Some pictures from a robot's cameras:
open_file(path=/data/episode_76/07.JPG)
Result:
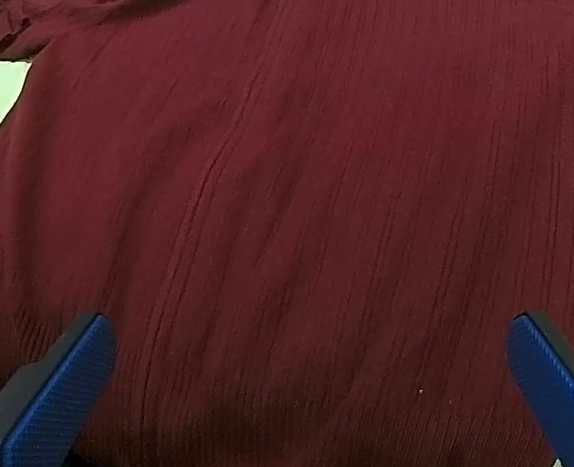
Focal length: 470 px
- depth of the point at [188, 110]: 27.4 cm
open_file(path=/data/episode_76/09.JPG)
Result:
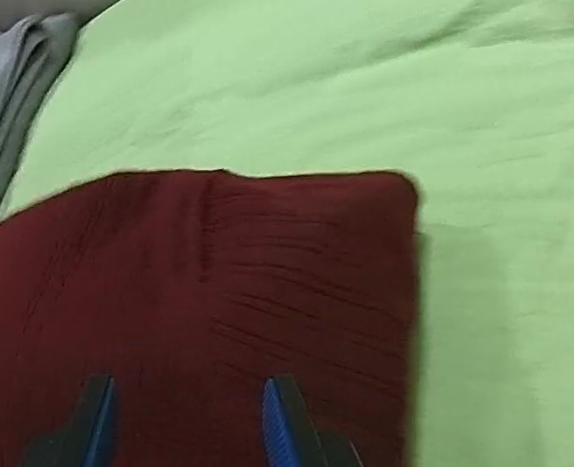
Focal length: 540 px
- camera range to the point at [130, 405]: 19.2 cm
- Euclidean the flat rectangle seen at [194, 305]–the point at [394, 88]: 16.9 cm
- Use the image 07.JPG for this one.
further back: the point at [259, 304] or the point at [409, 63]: the point at [409, 63]
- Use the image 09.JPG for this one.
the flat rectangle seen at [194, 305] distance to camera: 21.3 cm
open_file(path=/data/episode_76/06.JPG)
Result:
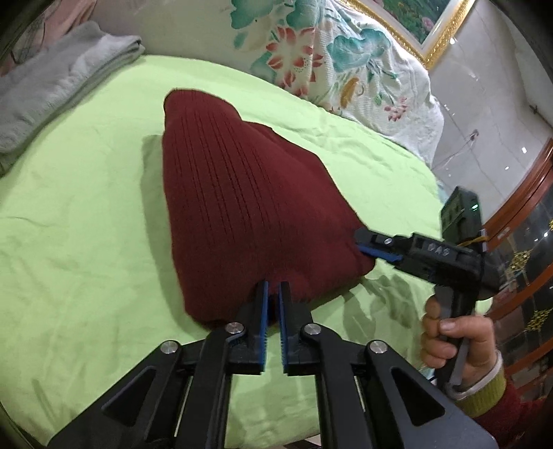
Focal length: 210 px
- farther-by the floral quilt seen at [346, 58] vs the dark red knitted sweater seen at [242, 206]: 32.9 cm
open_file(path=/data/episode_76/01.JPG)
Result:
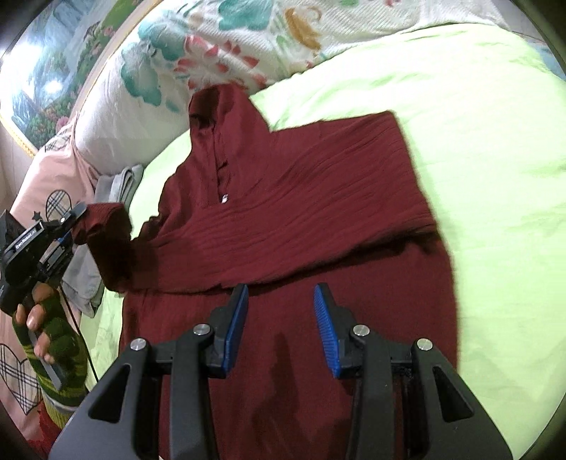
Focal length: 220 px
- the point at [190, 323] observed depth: 19.8 cm
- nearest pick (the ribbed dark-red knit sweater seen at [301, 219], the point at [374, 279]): the point at [374, 279]
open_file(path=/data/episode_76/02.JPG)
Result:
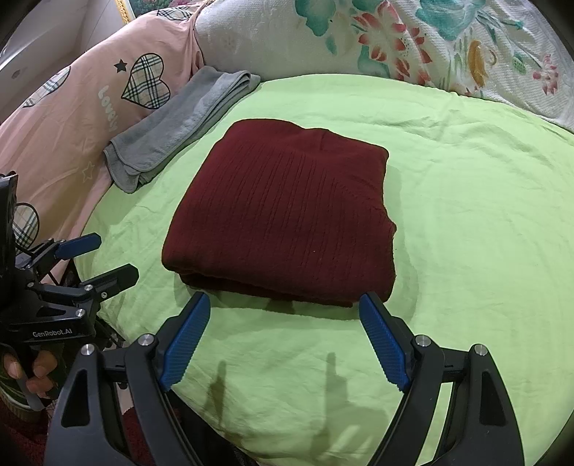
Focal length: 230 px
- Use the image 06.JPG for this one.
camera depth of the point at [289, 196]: 15.9 cm
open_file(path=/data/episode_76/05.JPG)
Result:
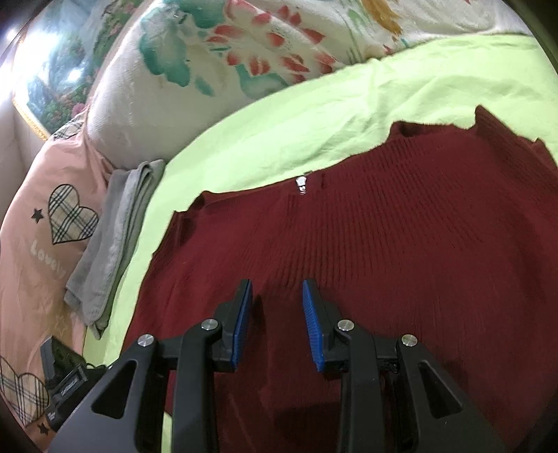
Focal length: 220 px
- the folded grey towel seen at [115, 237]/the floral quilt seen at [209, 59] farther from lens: the folded grey towel
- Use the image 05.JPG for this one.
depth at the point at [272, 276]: 13.6 cm
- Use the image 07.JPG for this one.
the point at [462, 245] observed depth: 18.0 cm
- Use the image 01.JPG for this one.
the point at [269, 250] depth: 19.2 cm
